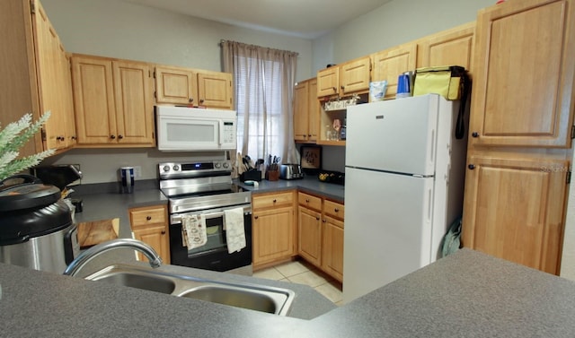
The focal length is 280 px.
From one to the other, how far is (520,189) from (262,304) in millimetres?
1519

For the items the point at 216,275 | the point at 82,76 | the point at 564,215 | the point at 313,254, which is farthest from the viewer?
the point at 313,254

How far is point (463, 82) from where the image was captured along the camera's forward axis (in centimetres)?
177

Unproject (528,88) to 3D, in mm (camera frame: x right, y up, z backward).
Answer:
(1233, 413, -1445)

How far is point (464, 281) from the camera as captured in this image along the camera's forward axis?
2.16 ft

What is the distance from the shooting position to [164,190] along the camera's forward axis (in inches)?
113

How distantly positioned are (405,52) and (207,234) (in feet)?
7.45

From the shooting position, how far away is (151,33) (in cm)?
287

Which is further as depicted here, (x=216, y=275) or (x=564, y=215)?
(x=564, y=215)

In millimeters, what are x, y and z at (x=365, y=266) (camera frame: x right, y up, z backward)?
(600, -756, -2182)

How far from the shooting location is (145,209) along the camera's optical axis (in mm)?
2352

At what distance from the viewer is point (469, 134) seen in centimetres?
172

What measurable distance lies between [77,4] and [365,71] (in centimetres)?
265

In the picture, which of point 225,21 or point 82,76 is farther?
point 225,21

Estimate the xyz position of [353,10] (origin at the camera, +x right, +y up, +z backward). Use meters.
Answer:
(0.68, 1.64, -2.92)

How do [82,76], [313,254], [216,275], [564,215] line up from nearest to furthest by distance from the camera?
[216,275]
[564,215]
[82,76]
[313,254]

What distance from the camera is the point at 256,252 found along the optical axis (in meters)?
2.93

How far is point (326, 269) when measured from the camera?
2.79 m

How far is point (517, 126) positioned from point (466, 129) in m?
0.40

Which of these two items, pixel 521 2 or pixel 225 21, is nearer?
pixel 521 2

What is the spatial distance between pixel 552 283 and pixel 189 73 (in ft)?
9.64

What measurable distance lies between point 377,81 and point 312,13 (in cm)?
118

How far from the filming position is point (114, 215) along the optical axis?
1984 mm
